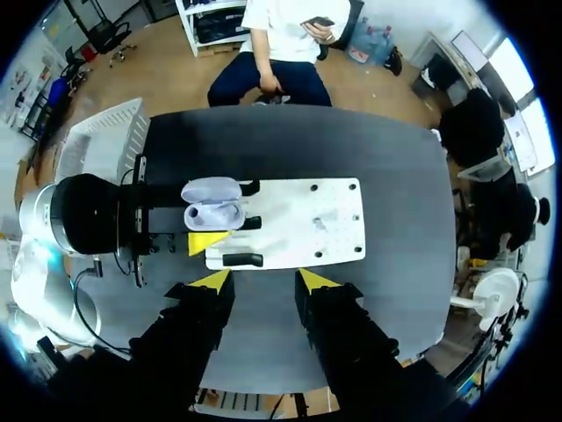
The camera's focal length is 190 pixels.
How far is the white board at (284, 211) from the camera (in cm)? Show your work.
Real span ≈ 15.6 cm
Endpoints: (283, 180), (286, 267)
Apparent span = √((286 - 283)² + (267 - 180)²) = 87 px
Distance = focal length × real span / apparent span = 190 × 15.6 / 87 = 34.1 cm
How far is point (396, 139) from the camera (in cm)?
37.4
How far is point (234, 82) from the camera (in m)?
0.696
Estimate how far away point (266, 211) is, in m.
0.329
